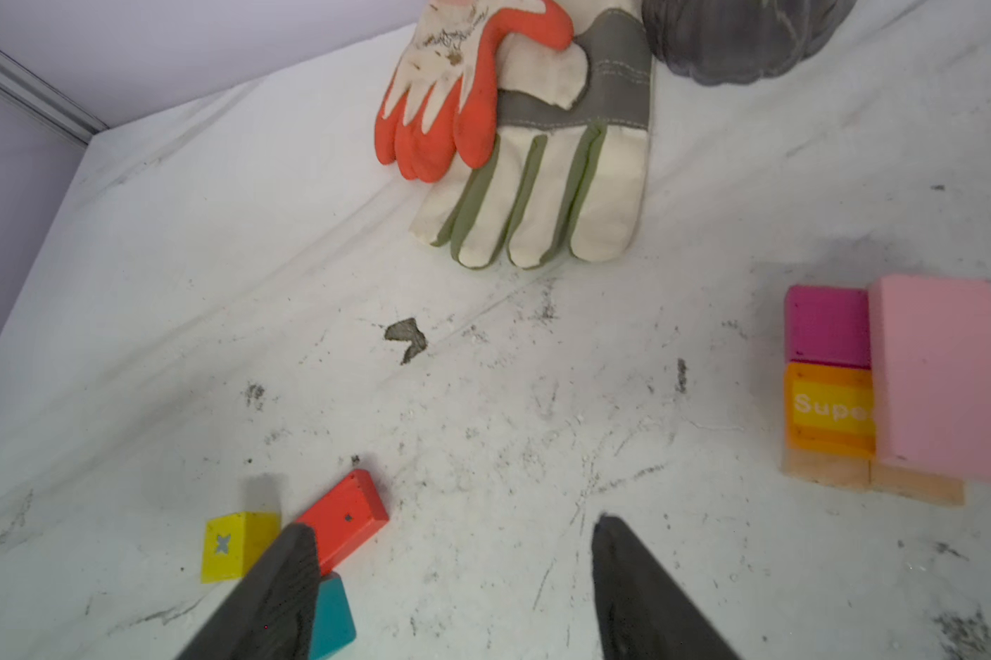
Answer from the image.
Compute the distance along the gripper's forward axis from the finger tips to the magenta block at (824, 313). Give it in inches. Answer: 4 inches
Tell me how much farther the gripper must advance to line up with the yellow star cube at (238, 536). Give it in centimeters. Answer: 11 centimeters
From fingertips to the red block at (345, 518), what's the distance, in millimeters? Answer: 180 millimeters
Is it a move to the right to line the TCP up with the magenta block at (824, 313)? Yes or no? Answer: yes
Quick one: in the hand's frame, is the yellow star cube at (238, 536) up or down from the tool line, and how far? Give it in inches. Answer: down 6 inches
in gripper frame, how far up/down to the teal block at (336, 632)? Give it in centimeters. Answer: down 17 centimeters
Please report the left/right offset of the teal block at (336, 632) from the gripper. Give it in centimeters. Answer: left 5 centimeters
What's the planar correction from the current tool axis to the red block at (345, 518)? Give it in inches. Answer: left 2 inches, down 5 inches
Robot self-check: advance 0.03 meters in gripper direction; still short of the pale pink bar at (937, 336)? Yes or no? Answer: yes
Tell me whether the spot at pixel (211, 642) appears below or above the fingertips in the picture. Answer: below
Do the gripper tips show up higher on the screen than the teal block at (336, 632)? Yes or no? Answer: yes
